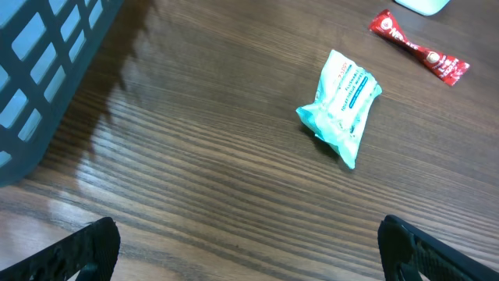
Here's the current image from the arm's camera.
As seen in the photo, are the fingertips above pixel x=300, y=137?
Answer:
no
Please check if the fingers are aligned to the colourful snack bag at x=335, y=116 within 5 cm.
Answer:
no
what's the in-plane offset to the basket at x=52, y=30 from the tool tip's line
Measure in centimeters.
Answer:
12.0 cm to the left, 6.6 cm up
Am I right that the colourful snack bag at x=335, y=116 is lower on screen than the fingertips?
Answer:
no
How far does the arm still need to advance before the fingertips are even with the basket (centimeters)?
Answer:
about 9.5 cm
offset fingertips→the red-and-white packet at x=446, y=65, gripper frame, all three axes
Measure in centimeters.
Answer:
29.5 cm to the right, 0.8 cm up, 31.7 cm forward
